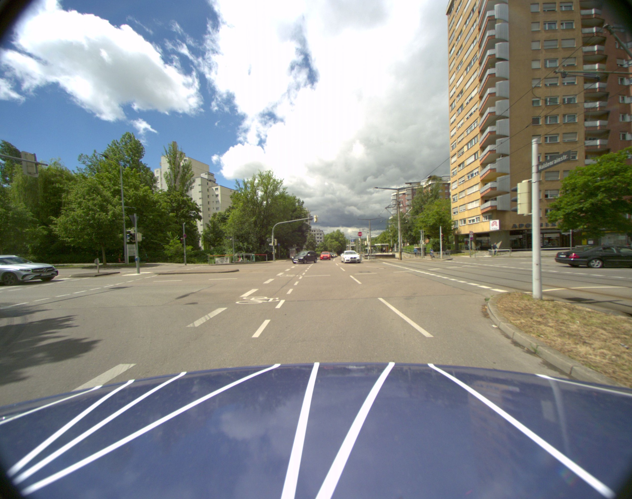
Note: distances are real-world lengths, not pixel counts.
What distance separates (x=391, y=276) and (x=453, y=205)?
148 feet

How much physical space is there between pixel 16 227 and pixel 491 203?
5565cm

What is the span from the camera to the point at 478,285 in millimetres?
8932

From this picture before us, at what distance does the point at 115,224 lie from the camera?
2091cm

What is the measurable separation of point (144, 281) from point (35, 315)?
22.1 feet

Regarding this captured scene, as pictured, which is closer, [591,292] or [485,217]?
[591,292]

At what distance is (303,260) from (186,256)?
50.7ft

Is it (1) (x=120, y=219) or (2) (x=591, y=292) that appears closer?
(2) (x=591, y=292)

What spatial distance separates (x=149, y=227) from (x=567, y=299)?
41110 millimetres

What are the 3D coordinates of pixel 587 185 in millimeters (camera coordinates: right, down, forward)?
(28032, -6860, 23010)

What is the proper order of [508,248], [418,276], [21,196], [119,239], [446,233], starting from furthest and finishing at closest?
1. [446,233]
2. [508,248]
3. [21,196]
4. [119,239]
5. [418,276]

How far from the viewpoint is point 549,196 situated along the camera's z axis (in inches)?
1317

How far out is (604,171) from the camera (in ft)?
73.4

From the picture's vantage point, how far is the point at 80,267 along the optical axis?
21.4 meters

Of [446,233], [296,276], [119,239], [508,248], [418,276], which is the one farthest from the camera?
[446,233]

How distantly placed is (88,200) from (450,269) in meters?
31.5

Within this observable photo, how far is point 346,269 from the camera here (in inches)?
697

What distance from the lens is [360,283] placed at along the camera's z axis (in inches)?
408

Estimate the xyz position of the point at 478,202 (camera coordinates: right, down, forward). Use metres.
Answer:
(28.35, -8.62, 38.88)

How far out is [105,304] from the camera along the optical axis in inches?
303

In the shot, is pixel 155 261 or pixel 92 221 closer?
pixel 92 221

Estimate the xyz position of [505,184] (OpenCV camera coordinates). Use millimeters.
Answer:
(27921, -9997, 32935)

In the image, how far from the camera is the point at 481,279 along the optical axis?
10.7 meters
